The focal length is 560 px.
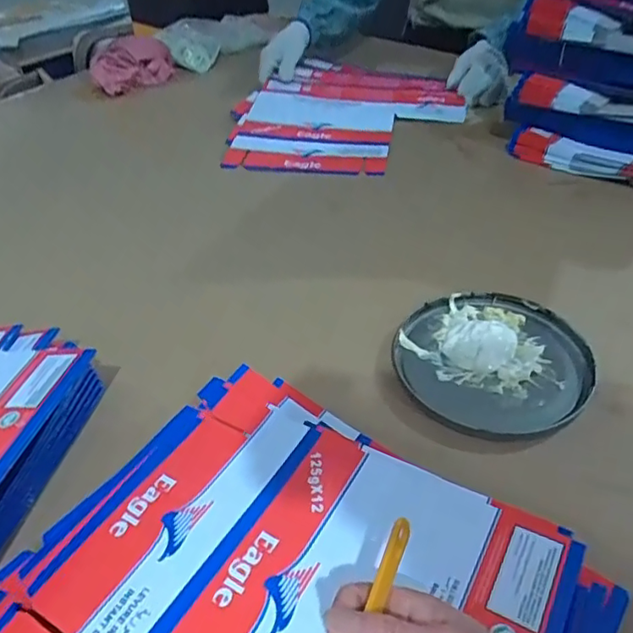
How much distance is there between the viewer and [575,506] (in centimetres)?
41.1

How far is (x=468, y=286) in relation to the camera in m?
1.043

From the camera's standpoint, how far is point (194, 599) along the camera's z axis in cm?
34.6

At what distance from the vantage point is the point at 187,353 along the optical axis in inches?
21.53

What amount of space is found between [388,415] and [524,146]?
1.554 ft

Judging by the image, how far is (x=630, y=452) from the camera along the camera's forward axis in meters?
0.433

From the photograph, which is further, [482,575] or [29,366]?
[29,366]

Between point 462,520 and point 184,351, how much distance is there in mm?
302

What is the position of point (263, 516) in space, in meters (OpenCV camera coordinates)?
(-0.036, 0.138, 0.388)

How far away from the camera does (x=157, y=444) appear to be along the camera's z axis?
17.37 inches

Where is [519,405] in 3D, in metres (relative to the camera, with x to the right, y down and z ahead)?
(0.168, 0.074, 0.466)

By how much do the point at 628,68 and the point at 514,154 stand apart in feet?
0.539

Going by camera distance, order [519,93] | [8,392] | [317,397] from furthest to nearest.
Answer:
[519,93]
[317,397]
[8,392]

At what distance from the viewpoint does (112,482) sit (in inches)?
16.64

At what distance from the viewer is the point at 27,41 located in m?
2.293

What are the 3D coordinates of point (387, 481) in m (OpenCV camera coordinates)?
(0.051, 0.119, 0.404)

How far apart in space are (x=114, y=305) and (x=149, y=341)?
1.90 inches

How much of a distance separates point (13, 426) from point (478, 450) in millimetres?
340

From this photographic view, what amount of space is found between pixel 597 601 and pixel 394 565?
0.459ft

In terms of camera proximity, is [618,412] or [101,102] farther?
[101,102]

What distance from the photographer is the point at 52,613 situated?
1.125ft

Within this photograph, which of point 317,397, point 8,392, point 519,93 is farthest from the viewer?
point 519,93
